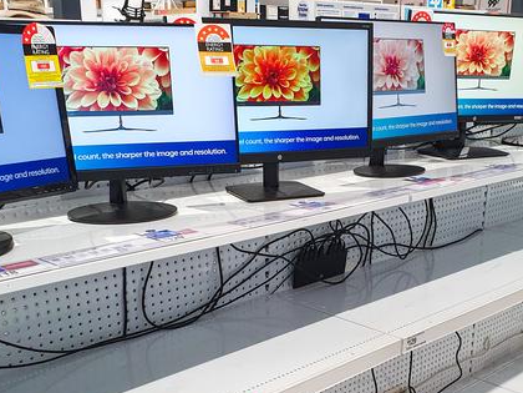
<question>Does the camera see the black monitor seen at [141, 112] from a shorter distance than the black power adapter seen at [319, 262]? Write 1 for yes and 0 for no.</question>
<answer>1</answer>
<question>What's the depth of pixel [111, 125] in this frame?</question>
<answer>Along the camera's viewing axis, pixel [111, 125] is 1.77 m out.</answer>
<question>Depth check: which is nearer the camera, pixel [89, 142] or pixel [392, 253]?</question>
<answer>Comparing how far pixel [89, 142] and pixel [392, 253] are from the camera, the nearer is pixel [89, 142].</answer>
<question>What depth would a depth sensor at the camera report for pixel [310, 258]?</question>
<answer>From where the picture was taken, pixel [310, 258] is about 2.28 m away.</answer>
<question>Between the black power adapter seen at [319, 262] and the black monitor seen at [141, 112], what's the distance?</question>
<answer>Measured point to point, the black power adapter seen at [319, 262] and the black monitor seen at [141, 112] are 0.74 m apart.</answer>
